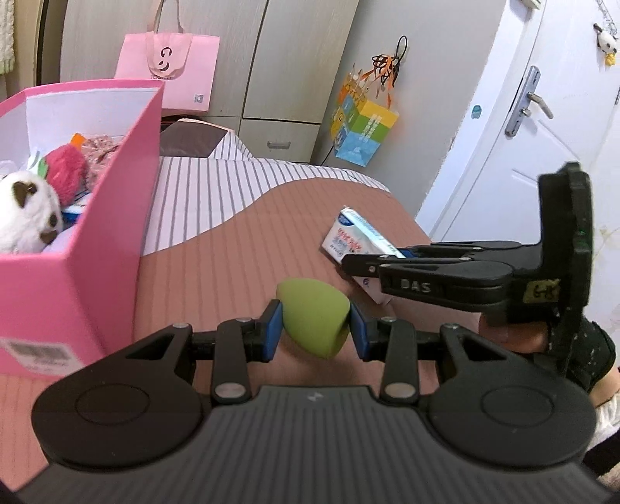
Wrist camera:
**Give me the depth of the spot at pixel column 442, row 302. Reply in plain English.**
15.4 centimetres from the camera.

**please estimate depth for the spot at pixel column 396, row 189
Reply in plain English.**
About 79.0 centimetres from the camera.

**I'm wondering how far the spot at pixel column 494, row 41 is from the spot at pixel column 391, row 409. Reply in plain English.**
Close to 73.5 centimetres.

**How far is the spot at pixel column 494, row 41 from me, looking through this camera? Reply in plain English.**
43.8 centimetres, roughly.

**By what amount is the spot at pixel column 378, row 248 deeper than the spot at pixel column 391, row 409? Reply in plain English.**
About 17.7 centimetres.

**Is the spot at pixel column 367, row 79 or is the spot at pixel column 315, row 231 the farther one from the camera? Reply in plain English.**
The spot at pixel column 367, row 79 lies farther out.

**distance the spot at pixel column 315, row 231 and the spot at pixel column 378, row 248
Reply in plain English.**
That's roughly 9.6 centimetres.

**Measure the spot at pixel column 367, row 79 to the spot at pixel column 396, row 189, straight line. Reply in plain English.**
Around 36.5 centimetres, point to point.

